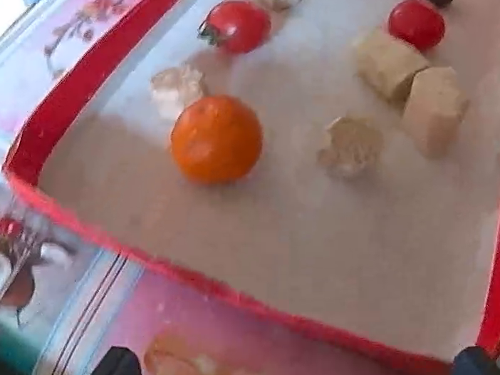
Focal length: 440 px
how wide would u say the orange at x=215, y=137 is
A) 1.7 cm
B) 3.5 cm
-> B
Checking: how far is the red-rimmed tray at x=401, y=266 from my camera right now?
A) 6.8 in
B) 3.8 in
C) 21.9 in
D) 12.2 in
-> A
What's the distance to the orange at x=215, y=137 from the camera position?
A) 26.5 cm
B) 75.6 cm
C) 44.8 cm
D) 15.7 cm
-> D
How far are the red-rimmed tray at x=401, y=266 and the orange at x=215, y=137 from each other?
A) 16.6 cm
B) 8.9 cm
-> B
